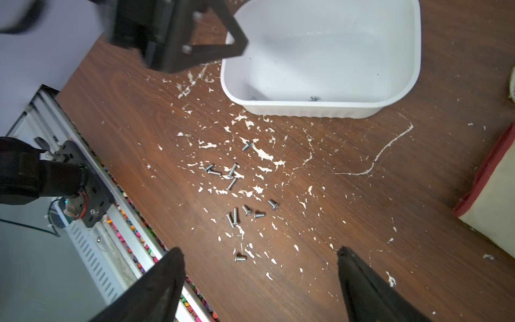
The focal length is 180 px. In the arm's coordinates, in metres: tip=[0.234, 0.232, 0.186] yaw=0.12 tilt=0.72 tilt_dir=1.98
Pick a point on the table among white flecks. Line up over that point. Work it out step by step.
Table among white flecks: at (262, 154)
Going straight down, the gripper lands at: (289, 221)
Error right in the image: about -0.041 m
Error up in the image: about 0.096 m
Image right, in the arm's axes = (cos(yaw), sin(yaw)) = (cos(0.12), sin(0.12)) = (0.993, 0.120)
Image up, in the arm's axes = (-sin(yaw), cos(yaw)) = (-0.120, 0.993)
Move = error right * image right + error up * image up = -0.041 * (0.993, 0.120) + 0.096 * (-0.120, 0.993) = (-0.052, 0.090) m
New position = tip + move = (0.234, 0.232) + (-0.052, 0.090) = (0.182, 0.322) m
Length of the move = sqrt((-0.052)^2 + 0.090^2) = 0.104 m
Lined up before moving (within 0.02 m)? 0.104 >= 0.02, so no
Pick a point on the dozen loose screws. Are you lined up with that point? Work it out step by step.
Dozen loose screws: at (232, 183)
Going straight down, the gripper lands at: (289, 221)
Error right in the image: about -0.092 m
Error up in the image: about 0.051 m
Image right, in the arm's axes = (cos(yaw), sin(yaw)) = (cos(0.12), sin(0.12)) = (0.993, 0.120)
Image up, in the arm's axes = (-sin(yaw), cos(yaw)) = (-0.120, 0.993)
Move = error right * image right + error up * image up = -0.092 * (0.993, 0.120) + 0.051 * (-0.120, 0.993) = (-0.097, 0.040) m
New position = tip + move = (0.234, 0.232) + (-0.097, 0.040) = (0.137, 0.272) m
Length of the move = sqrt((-0.097)^2 + 0.040^2) = 0.105 m
Lined up (within 0.02 m)? 0.105 >= 0.02, so no
